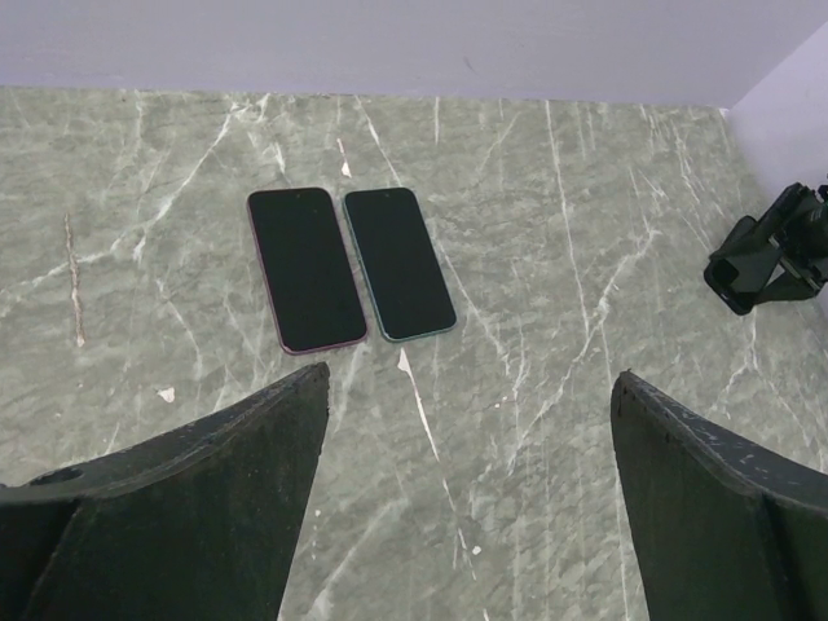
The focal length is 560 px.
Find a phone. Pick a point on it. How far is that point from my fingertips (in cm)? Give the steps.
Where the fingertips would meet: pixel (468, 379), depth ~ 14.9 cm
Phone: pixel (293, 216), depth ~ 47.7 cm
Forward = object depth - fingertip depth = 47.7 - 14.9 = 32.8 cm
Right of the fingertips ~ -16.4 cm
Down from the fingertips ~ -10.1 cm
Straight-line distance = sqrt(forward**2 + right**2 + down**2) = sqrt(32.8**2 + (-16.4)**2 + (-10.1)**2) = 38.0 cm
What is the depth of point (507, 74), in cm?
62.5
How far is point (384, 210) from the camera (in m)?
0.519
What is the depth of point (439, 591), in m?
0.420
